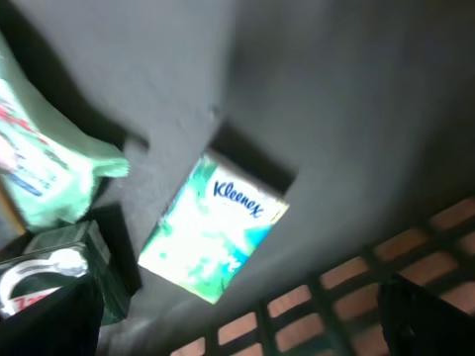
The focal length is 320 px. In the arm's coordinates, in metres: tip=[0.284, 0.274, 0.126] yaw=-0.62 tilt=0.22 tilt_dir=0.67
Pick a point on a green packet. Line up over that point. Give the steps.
Green packet: pixel (53, 162)
Going straight down, the gripper lands at: (226, 208)
Gap right in the image ≈ -0.084 m
Gap up in the image ≈ 0.023 m
Image right, in the arm's axes = (cos(yaw), sin(yaw)) = (cos(-0.62), sin(-0.62)) = (0.814, -0.581)
Image up, in the arm's axes = (-sin(yaw), cos(yaw)) = (0.581, 0.814)
Move = gap right × image right + gap up × image up = -0.084 × (0.814, -0.581) + 0.023 × (0.581, 0.814) = (-0.055, 0.068) m
Target = tip + move = (0.284, 0.274) + (-0.055, 0.068) = (0.229, 0.342) m
Distance to move = √((-0.055)² + 0.068²) = 0.087 m
Already lined up (within 0.02 m)? 0.087 ≥ 0.02, so no
